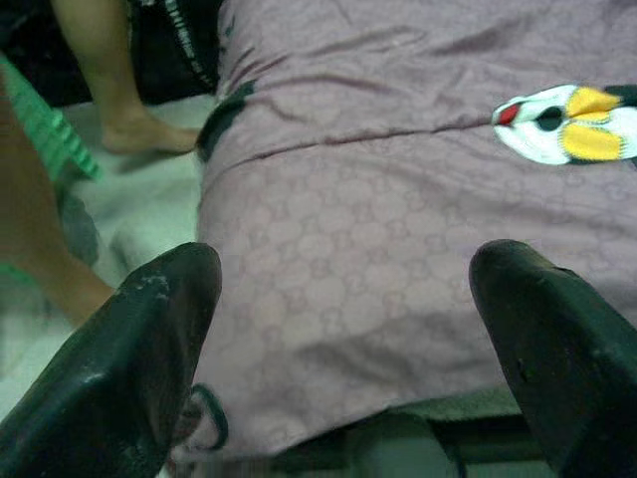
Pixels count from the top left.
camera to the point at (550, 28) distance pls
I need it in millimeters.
Approximately 385 mm

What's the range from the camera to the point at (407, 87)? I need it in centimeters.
Approximately 34.4 cm

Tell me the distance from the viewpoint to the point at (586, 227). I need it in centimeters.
Approximately 21.2 cm

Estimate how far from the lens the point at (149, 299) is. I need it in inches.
Approximately 2.6 in

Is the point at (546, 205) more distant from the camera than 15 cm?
Yes

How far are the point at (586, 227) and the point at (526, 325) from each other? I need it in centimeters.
Approximately 17.3 cm

